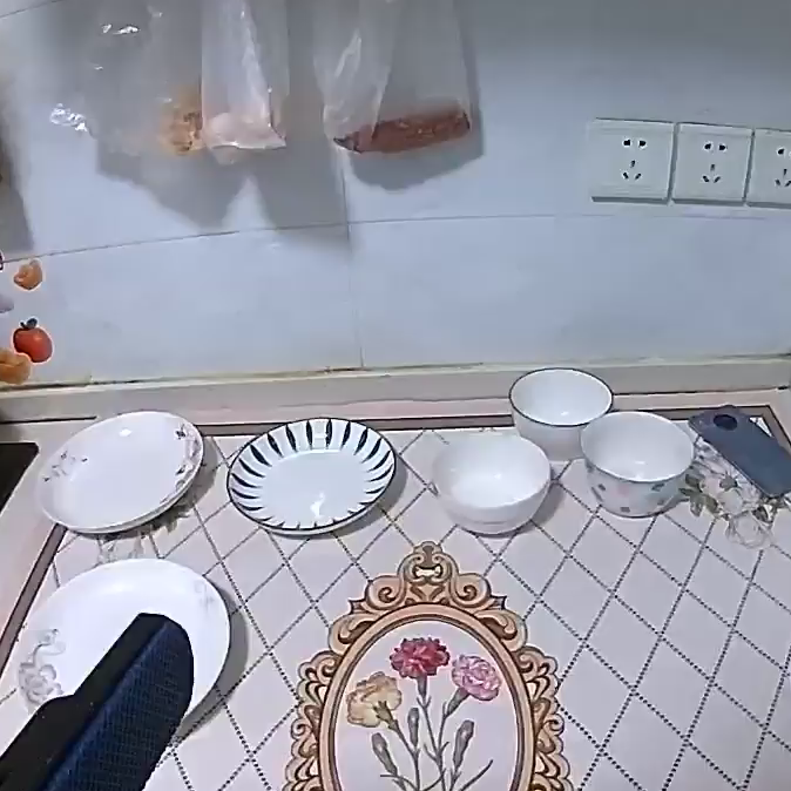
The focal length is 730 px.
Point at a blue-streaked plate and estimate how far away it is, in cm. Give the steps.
Pixel: (305, 475)
Endpoints: (231, 496), (395, 455)
Size in the image = √((395 - 231)² + (496 - 455)²) = 169 px
Physical size ≈ 18.3 cm
Distance = focal length · physical size / size in the image = 730 · 18.3 / 169 = 79.0 cm
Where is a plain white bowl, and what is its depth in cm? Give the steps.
Pixel: (494, 481)
Endpoints: (434, 483), (548, 483)
Size in the image = 548 - 434 = 114 px
Physical size ≈ 11.6 cm
Distance = focal length · physical size / size in the image = 730 · 11.6 / 114 = 74.3 cm
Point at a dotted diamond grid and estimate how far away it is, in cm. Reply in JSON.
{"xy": [670, 623], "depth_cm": 61.0}
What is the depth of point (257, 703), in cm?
53.9
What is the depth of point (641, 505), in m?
0.699
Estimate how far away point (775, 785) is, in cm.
47.2
